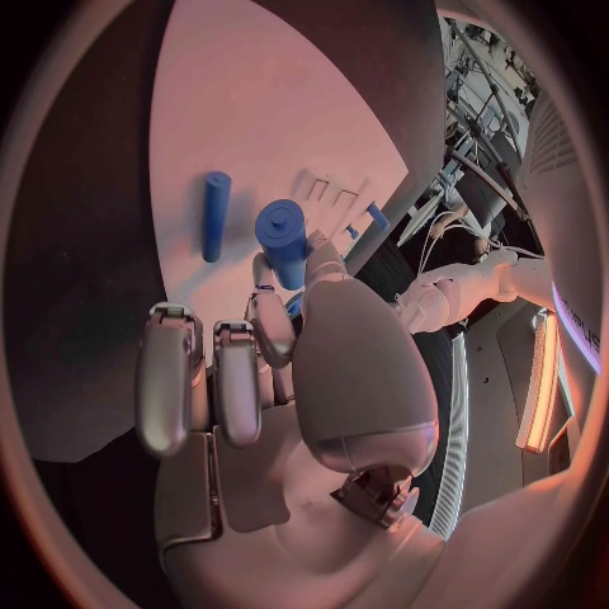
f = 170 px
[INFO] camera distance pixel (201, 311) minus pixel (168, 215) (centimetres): 9
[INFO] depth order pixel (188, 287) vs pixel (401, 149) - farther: pixel (401, 149)
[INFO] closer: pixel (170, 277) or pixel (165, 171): pixel (165, 171)
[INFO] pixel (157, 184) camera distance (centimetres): 6
